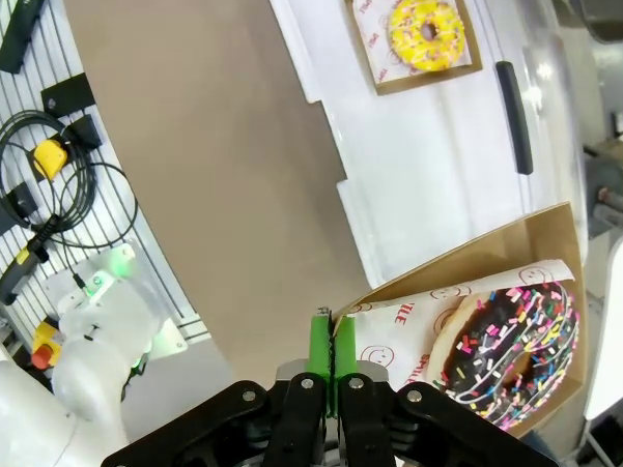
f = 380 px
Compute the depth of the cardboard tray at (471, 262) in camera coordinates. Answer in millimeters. Approximately 184 mm
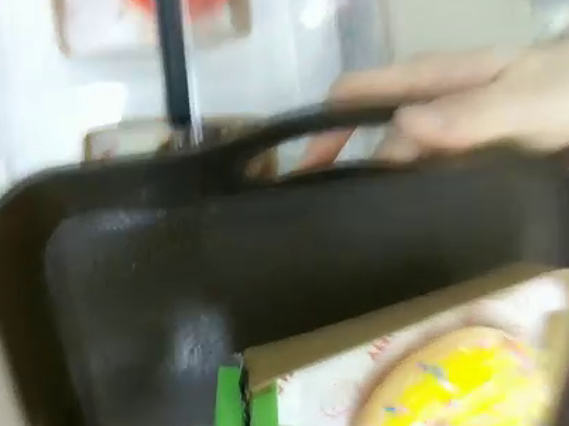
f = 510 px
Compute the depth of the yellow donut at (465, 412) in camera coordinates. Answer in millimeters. Approximately 172 mm
